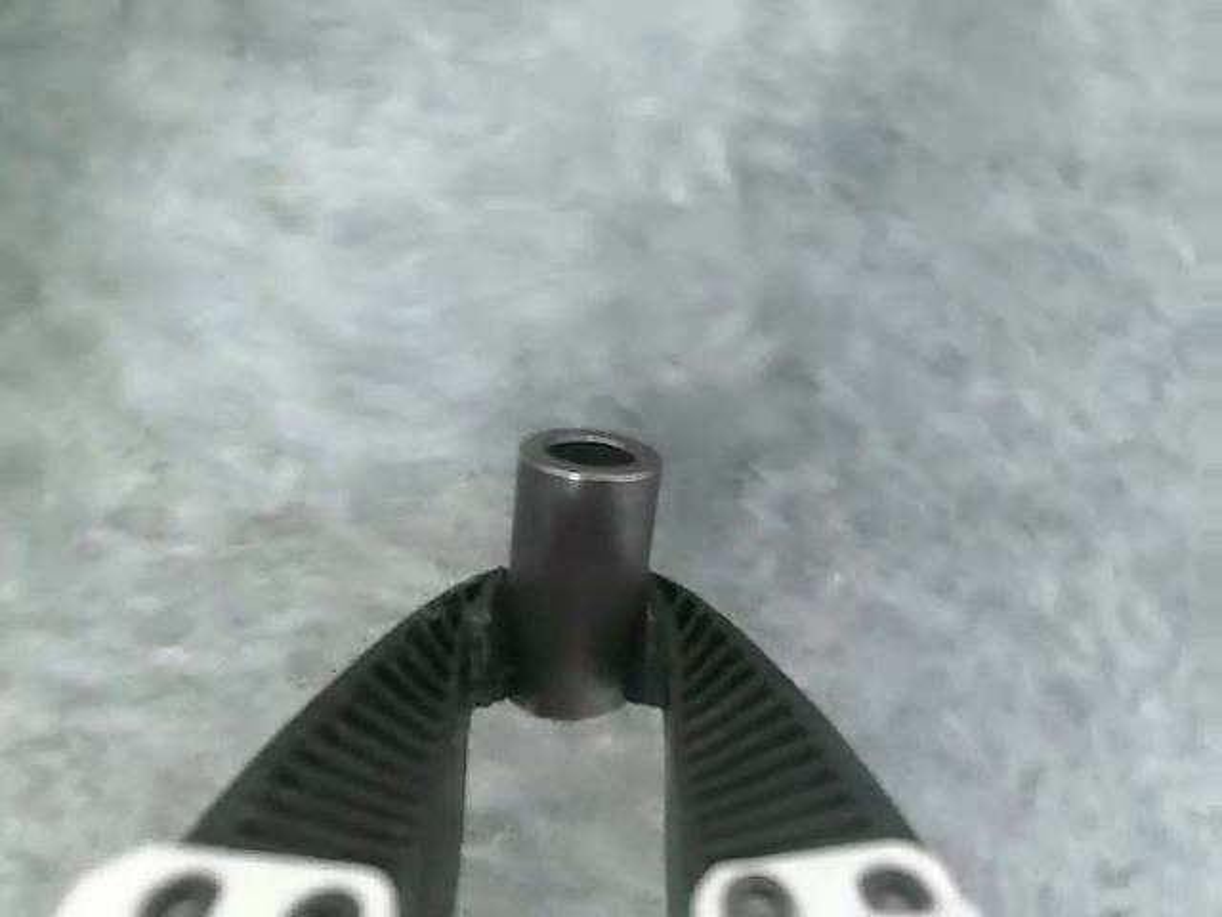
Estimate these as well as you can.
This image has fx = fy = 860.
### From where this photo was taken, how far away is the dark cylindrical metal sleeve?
10.9 centimeters

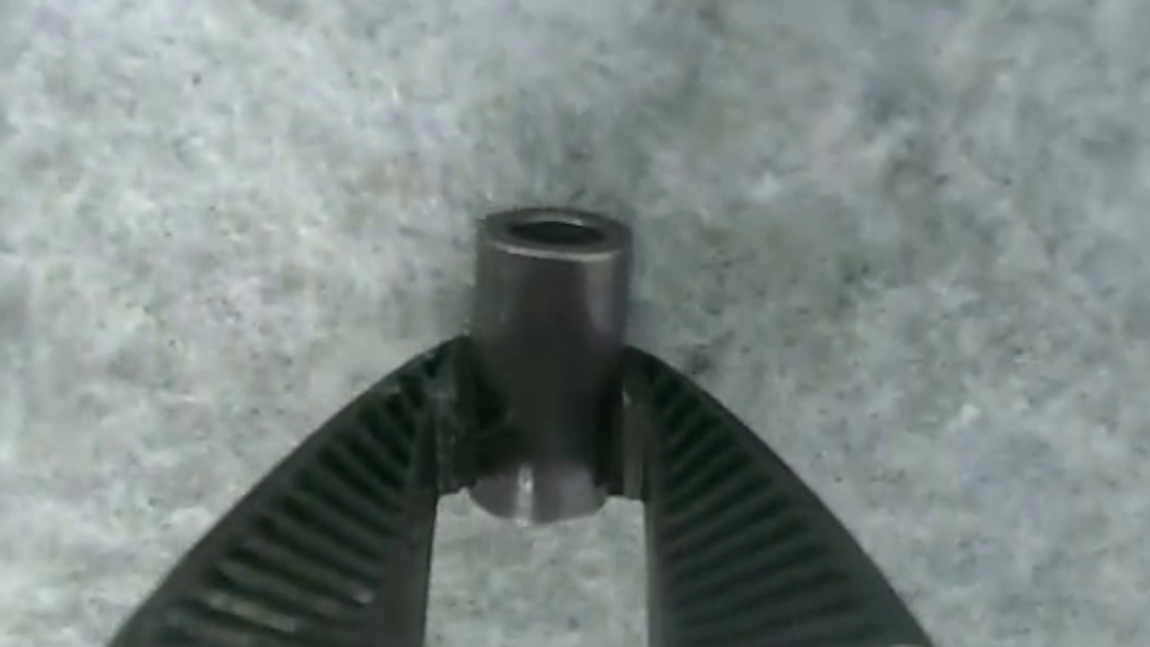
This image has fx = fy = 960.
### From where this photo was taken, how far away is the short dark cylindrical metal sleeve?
11.0 centimeters

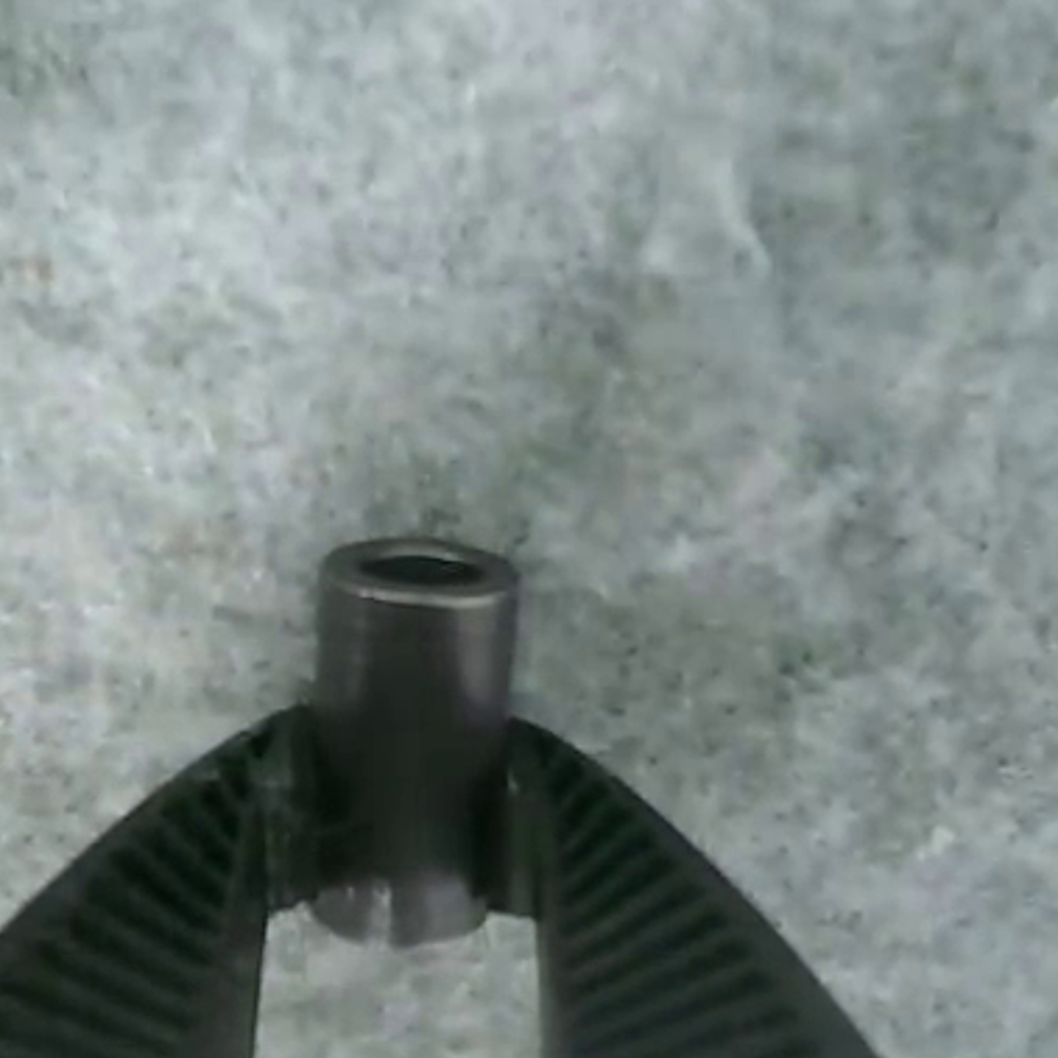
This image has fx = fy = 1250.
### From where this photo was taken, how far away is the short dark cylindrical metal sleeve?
11.1 centimeters

